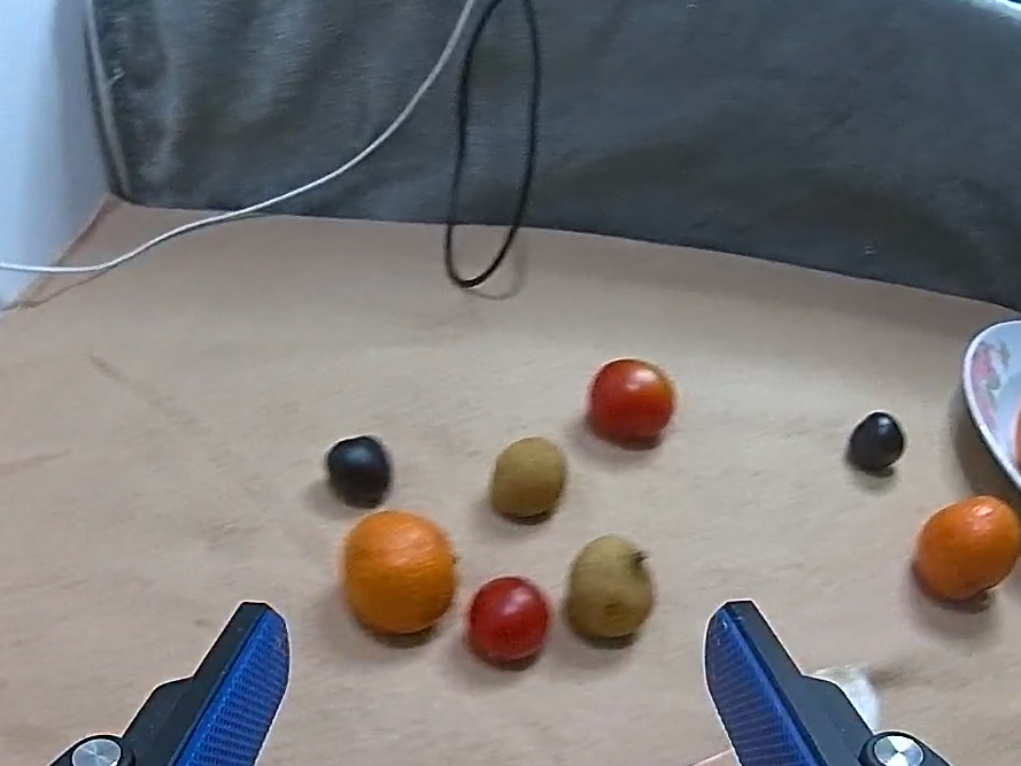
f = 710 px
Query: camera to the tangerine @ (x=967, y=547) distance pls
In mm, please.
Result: about 201 mm
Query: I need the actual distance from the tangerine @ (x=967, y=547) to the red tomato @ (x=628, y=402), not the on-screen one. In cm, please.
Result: about 13.5 cm
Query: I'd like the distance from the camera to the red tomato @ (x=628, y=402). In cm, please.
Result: about 25.7 cm
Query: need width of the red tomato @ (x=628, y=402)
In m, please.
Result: about 0.032 m
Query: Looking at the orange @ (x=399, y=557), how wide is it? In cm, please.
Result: about 3.2 cm
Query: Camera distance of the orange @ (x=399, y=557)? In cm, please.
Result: about 19.3 cm
